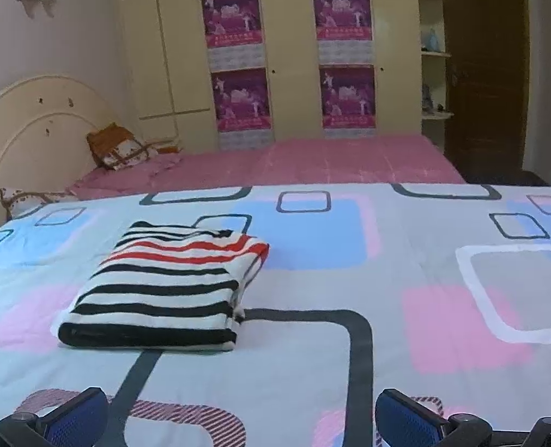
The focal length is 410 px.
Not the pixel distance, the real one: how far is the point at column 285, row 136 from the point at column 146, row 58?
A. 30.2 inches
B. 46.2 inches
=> B.
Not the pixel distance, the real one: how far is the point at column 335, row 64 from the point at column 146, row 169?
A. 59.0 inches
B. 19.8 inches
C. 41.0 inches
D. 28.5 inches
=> A.
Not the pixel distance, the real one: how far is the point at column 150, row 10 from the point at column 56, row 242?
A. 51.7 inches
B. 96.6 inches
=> B.
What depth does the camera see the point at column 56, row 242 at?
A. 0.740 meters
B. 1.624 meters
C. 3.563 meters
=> A.
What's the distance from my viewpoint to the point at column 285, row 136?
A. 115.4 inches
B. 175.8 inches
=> A.
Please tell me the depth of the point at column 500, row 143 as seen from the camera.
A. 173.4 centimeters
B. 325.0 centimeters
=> B.
